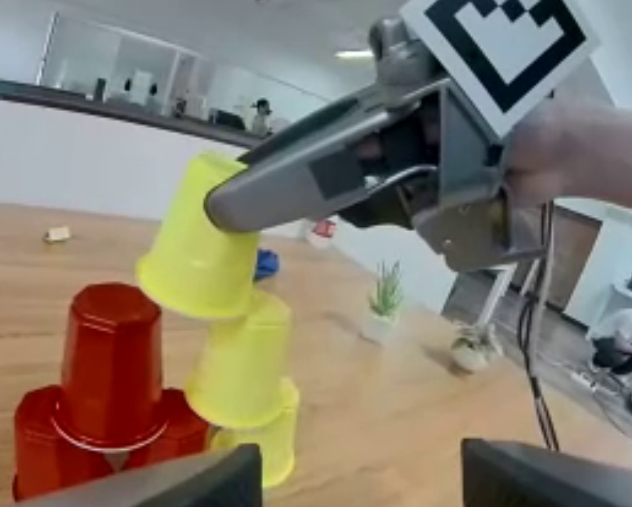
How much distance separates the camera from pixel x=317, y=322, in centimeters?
Pixel x=317, y=322 sits about 59.5 cm away.
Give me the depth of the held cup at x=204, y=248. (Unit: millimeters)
The held cup at x=204, y=248 sits about 182 mm away.
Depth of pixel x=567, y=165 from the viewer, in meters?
Around 0.171 m.
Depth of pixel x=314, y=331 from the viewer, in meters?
Roughly 0.557 m.
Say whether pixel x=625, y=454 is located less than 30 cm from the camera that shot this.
no
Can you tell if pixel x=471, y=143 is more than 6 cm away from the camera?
yes
